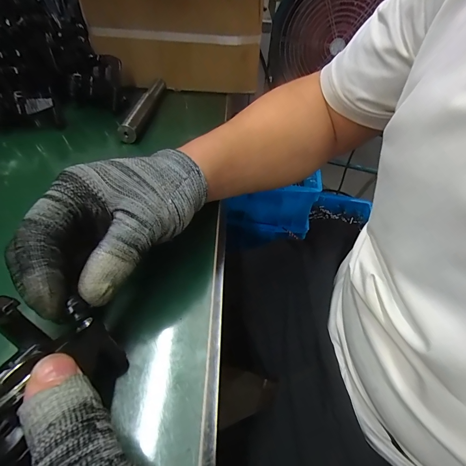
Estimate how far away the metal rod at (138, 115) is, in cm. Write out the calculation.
Endpoints: (165, 83), (121, 141)
Physical size ~ 10.8 cm
Size in the image = sqrt((165 - 121)**2 + (141 - 83)**2) = 73 px
Focal length ~ 300 px
Distance = focal length * physical size / size in the image = 300 * 10.8 / 73 = 44.4 cm
